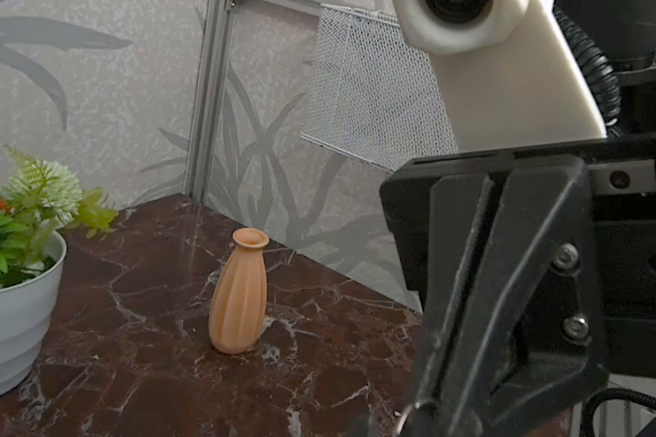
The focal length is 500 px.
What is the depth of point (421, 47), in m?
0.15
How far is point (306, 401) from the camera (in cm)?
53.2
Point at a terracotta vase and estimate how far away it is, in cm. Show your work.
Position in the image: (237, 305)
Opposite edges: (232, 353), (248, 228)
Apparent size = sqrt((248 - 232)^2 + (353 - 228)^2) = 126 px
Actual size: about 13.1 cm
Distance from the camera = focal length * actual size / apparent size = 500 * 13.1 / 126 = 52.0 cm
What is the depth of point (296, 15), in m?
0.82
